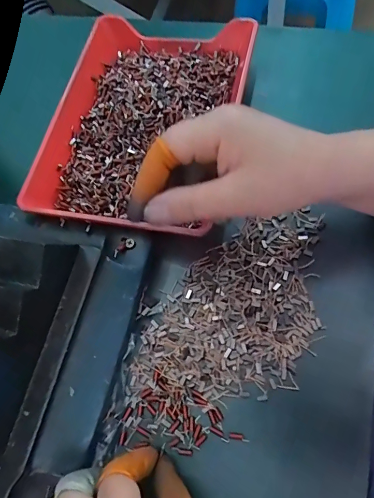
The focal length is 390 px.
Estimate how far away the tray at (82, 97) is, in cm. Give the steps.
Opposite edges: (235, 19), (183, 235)
True span ~ 21.5 cm
Span in pixels = sqrt((235 - 183)**2 + (235 - 19)**2) = 222 px
Depth = focal length * true span / span in pixels = 390 * 21.5 / 222 = 37.8 cm
